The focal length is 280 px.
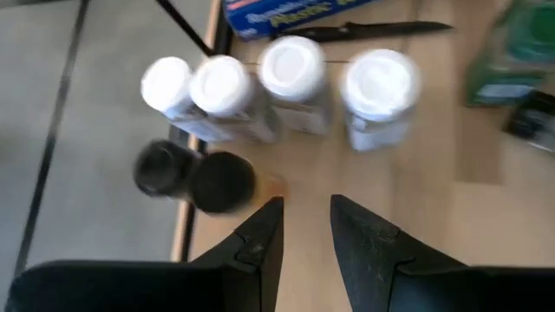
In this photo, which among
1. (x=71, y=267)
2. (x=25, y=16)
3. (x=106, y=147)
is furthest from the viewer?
(x=25, y=16)

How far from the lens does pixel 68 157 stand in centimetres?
150.0

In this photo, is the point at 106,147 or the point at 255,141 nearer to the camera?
the point at 255,141

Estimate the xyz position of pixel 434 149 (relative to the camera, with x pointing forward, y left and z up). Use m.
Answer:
(0.297, -0.165, 0.010)

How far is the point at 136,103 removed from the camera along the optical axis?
1.442m

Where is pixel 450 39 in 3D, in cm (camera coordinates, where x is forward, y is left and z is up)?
(31.4, -19.4, 13.5)

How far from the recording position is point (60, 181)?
1.483 m

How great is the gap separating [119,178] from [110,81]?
0.553 meters

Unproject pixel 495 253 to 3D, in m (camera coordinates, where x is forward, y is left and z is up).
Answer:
(0.265, -0.207, -0.091)

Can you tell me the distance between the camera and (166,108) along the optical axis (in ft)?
0.701

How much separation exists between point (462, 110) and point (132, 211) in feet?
4.582

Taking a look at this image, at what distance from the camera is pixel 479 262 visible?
0.267 meters

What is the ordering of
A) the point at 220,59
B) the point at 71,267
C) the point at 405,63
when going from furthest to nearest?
the point at 220,59, the point at 405,63, the point at 71,267

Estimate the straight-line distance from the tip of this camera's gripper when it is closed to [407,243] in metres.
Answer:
0.048

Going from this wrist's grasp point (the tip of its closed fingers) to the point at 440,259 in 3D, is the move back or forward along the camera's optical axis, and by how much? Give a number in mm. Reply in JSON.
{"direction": "back", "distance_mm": 51}

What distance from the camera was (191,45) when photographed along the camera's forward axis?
4.659 feet

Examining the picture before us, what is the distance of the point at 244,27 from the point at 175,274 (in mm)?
364

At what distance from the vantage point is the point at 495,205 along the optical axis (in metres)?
0.272

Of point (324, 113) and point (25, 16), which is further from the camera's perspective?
point (25, 16)

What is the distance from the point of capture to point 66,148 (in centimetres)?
151.5

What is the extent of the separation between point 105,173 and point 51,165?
1.264ft

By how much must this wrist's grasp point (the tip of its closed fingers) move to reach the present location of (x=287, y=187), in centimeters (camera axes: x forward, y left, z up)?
(17.3, 0.2, -1.0)

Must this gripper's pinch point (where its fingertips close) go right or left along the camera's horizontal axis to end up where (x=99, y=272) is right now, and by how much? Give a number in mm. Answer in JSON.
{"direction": "left", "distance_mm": 32}

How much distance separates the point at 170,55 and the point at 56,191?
3.104 feet

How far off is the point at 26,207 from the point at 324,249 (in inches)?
74.81

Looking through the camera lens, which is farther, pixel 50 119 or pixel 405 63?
pixel 50 119

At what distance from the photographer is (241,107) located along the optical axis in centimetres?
20.6
